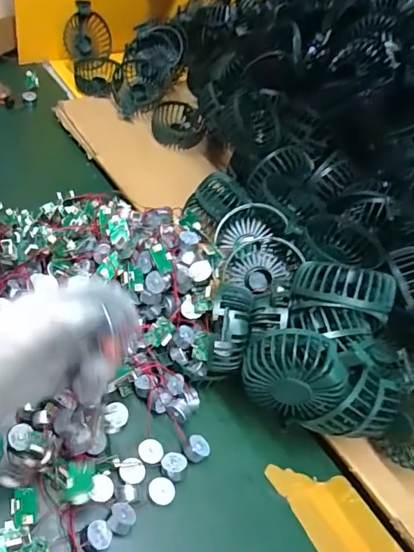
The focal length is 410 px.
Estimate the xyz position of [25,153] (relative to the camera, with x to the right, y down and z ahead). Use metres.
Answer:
(-0.305, -0.193, 0.670)

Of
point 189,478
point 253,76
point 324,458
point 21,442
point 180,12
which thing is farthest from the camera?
point 180,12

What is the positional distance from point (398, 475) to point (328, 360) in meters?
0.149

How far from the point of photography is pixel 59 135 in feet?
2.255

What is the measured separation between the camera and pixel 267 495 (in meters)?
0.383

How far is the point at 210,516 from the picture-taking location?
35.3cm

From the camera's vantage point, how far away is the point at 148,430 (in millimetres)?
387

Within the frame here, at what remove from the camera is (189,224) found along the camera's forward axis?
0.511 m

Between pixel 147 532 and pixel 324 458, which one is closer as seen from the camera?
pixel 147 532

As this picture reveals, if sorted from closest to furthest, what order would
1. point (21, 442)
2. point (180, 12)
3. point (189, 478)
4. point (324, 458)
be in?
1. point (21, 442)
2. point (189, 478)
3. point (324, 458)
4. point (180, 12)

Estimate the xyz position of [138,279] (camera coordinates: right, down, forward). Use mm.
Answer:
(-77, 9, 436)

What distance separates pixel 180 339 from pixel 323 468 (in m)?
0.190

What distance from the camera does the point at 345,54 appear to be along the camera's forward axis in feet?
2.355

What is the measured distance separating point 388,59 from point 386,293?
1.377 ft

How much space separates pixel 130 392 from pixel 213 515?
140 mm

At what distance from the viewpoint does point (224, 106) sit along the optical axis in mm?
646

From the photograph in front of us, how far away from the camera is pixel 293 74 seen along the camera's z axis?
2.333ft

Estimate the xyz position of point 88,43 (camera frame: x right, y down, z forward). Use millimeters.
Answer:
(-238, -423, 834)

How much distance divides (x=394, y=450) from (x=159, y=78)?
0.687 m

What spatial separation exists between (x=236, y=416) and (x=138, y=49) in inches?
26.19

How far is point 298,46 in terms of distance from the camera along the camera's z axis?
0.783m

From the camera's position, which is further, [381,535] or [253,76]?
[253,76]

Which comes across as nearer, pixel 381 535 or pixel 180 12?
pixel 381 535
